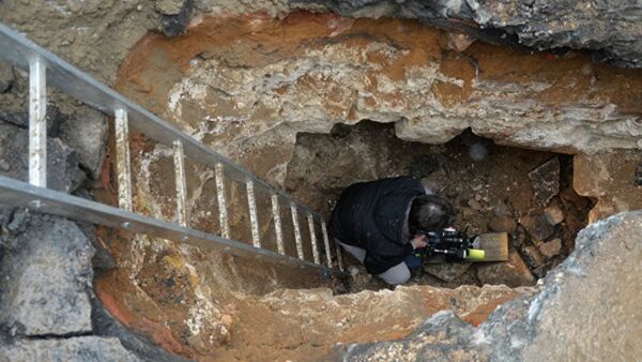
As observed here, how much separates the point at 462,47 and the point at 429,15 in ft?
1.34

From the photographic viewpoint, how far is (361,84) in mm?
4320

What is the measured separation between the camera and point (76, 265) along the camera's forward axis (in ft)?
9.00

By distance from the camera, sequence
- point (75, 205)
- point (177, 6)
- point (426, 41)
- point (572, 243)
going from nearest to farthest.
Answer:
point (75, 205) < point (177, 6) < point (426, 41) < point (572, 243)

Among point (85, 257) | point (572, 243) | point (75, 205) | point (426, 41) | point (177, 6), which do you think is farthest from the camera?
point (572, 243)

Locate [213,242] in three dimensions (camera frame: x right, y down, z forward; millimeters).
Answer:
(-607, 347, 3342)

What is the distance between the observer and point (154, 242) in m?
3.40

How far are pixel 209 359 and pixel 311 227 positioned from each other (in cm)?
236

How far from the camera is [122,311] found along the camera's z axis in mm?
2961

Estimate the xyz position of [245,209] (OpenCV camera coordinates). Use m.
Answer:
(-0.58, 0.22, 4.55)

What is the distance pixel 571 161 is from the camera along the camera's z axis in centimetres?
523

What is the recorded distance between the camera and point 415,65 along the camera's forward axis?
4105 millimetres

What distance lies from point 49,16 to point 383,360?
7.76ft

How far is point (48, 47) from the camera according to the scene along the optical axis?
3041 mm

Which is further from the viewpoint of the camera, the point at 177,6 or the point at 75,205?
the point at 177,6

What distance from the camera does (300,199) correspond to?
221 inches

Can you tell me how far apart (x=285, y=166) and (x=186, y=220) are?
183 centimetres

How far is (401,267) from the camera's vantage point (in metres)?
5.42

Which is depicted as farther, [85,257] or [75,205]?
[85,257]

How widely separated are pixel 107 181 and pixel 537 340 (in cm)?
226

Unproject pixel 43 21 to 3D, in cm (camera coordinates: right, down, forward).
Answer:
(-141, -81, 301)

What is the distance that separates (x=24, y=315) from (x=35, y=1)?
60.7 inches
